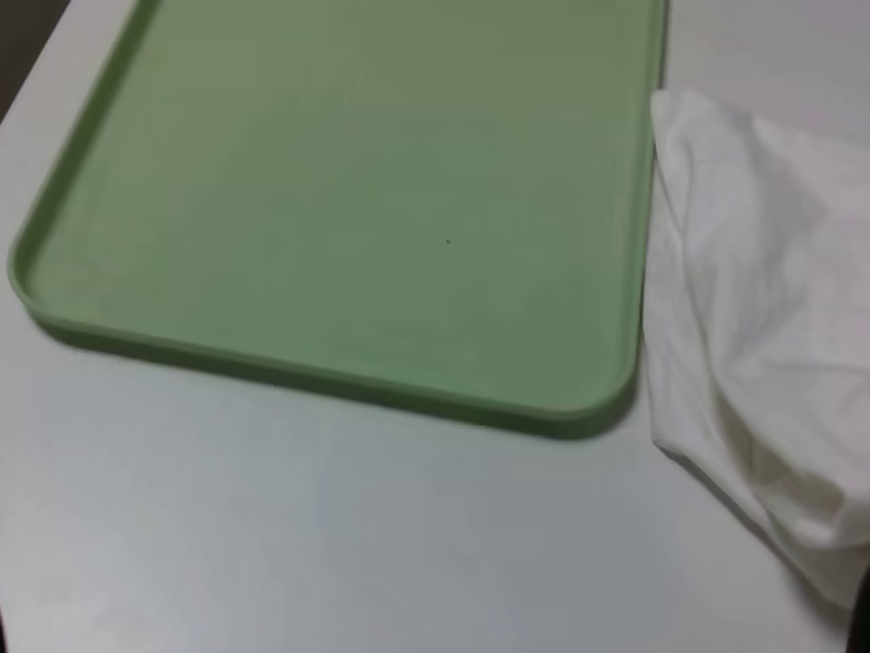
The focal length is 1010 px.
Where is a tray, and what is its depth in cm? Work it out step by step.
Pixel: (374, 200)
Opposite edges: (54, 171), (647, 220)
Apparent size = √((647 - 54)² + (220 - 171)²) = 595 px
Physical size ≈ 26.9 cm
Depth = focal length × physical size / apparent size = 1010 × 26.9 / 595 = 45.7 cm
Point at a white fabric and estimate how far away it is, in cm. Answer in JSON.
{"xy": [776, 303], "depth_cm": 41.9}
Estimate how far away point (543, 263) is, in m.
0.448
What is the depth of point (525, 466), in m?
0.397
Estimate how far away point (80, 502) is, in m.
0.382
